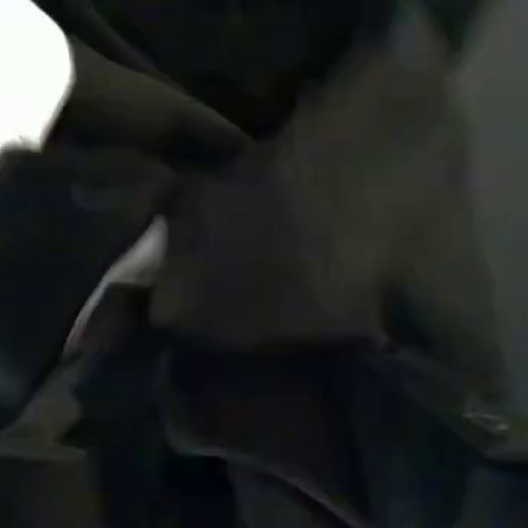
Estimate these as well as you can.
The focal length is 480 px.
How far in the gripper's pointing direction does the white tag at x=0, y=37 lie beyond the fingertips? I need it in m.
0.038 m

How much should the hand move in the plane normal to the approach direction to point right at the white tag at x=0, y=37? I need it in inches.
Left: 2.5 in, up: 2.8 in

